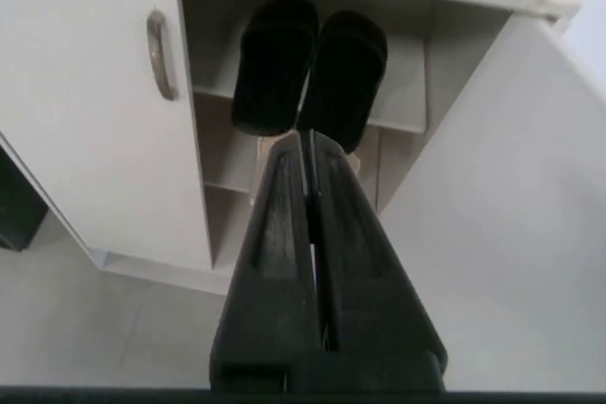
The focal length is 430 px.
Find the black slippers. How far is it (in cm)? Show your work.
Pixel: (308, 60)
Edge pixels: (242, 59), (377, 86)
Size in the image = sqrt((377 - 242)^2 + (86 - 59)^2) = 138 px
Physical size ≈ 16.6 cm
Depth = focal length * physical size / size in the image = 430 * 16.6 / 138 = 51.7 cm
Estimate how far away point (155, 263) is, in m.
1.003
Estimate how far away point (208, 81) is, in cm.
53.1
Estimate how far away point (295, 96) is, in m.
0.508
